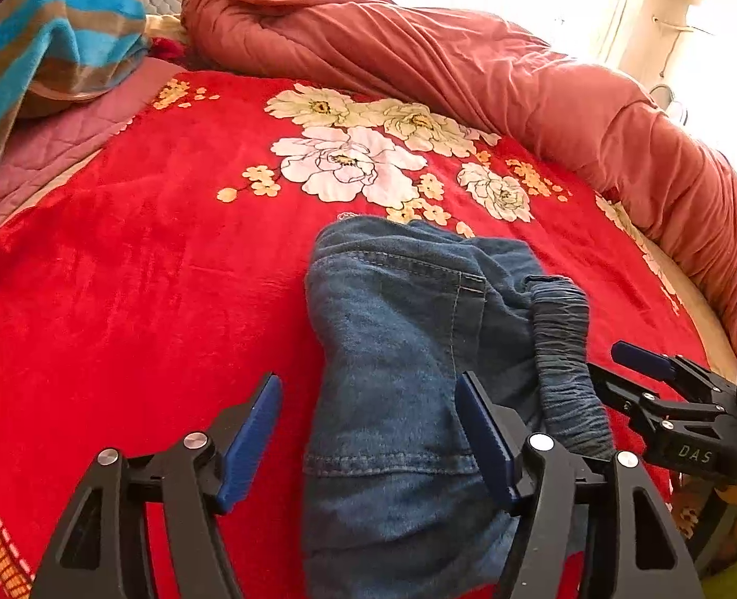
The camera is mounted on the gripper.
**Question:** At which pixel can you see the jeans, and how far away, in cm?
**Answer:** x=393, y=384, 11.4 centimetres

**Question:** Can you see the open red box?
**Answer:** No

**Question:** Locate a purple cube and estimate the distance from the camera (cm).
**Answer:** Not found

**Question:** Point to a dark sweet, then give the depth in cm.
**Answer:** No dark sweet in view

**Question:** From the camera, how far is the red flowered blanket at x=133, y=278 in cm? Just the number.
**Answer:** 16.6

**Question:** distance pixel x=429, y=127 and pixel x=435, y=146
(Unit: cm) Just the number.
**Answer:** 5.6

